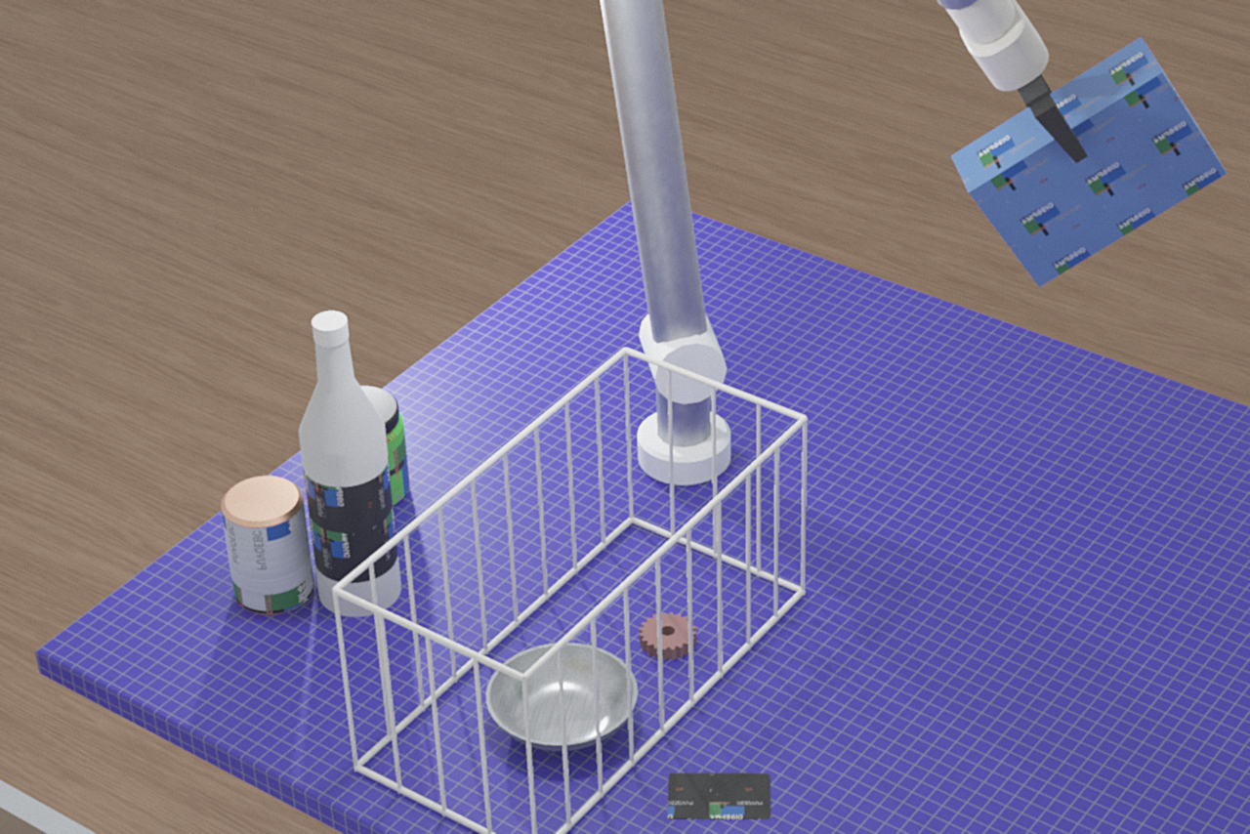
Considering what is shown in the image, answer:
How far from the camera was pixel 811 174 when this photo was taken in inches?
178.39

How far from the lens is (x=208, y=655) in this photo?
239.2 cm

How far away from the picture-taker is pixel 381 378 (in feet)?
13.386

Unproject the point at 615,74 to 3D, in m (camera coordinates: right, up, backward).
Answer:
(-0.008, 0.300, -2.331)

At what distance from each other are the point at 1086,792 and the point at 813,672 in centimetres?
26.9

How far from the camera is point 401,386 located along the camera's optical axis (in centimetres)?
272.1

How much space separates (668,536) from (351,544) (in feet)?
1.024

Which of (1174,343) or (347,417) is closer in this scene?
(347,417)

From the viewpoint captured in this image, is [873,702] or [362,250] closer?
[873,702]

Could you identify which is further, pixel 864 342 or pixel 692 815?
pixel 864 342

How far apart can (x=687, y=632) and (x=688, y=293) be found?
0.319 m

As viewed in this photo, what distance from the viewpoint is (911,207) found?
14.552ft

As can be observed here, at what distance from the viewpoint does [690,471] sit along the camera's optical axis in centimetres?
255.9

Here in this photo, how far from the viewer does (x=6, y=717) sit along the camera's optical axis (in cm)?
348.2

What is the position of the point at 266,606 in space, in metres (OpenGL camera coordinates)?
(-0.327, -0.173, -2.424)

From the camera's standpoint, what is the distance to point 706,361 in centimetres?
249.7

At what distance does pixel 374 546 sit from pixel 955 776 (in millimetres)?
558
